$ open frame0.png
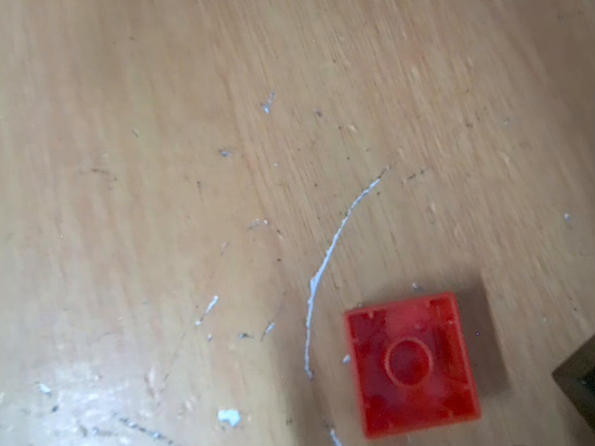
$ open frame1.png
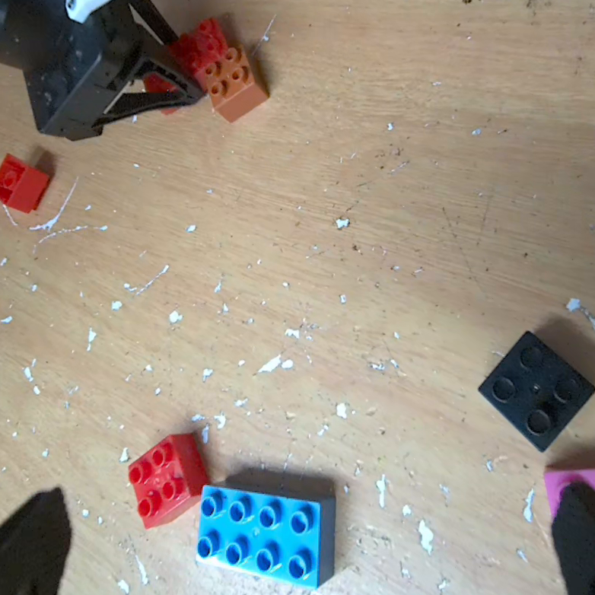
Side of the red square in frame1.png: left.
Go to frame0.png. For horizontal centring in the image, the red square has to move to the left.
